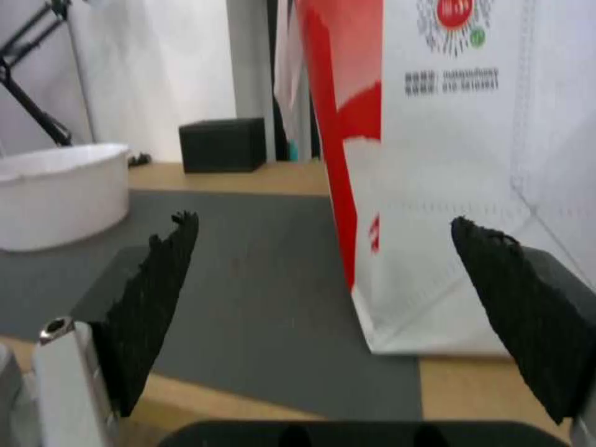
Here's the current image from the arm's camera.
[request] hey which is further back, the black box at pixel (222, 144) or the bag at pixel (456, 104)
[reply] The black box
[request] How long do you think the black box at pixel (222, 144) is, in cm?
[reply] 22.5 cm
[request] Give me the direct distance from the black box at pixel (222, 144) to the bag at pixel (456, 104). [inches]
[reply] 26.0 in
